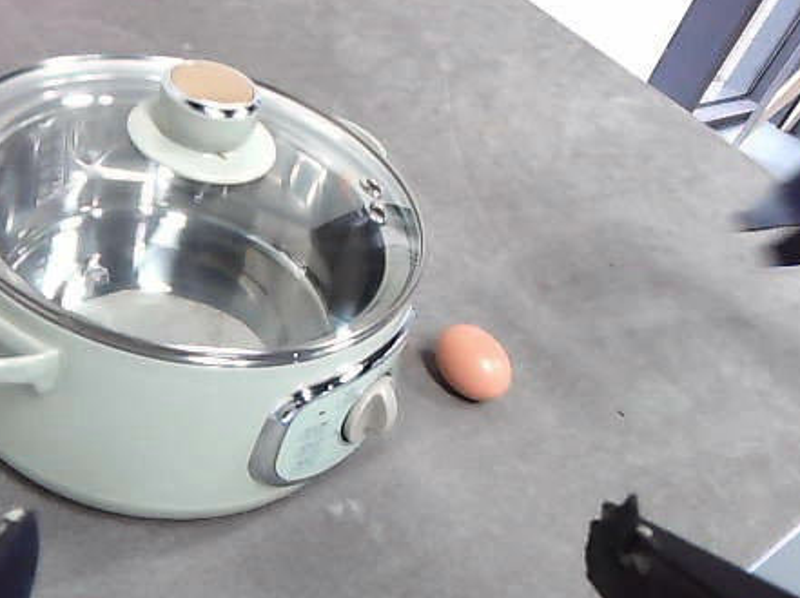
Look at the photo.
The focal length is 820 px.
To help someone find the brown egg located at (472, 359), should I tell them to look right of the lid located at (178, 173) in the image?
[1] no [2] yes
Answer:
[2]
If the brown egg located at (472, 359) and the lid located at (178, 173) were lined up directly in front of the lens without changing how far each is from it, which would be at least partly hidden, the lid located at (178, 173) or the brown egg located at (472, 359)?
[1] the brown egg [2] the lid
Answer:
[1]
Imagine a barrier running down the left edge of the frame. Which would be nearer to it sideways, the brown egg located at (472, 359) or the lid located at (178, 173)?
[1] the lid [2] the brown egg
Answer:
[1]
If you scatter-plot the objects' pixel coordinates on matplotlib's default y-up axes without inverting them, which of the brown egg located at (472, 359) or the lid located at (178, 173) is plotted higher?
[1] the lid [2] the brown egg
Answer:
[2]
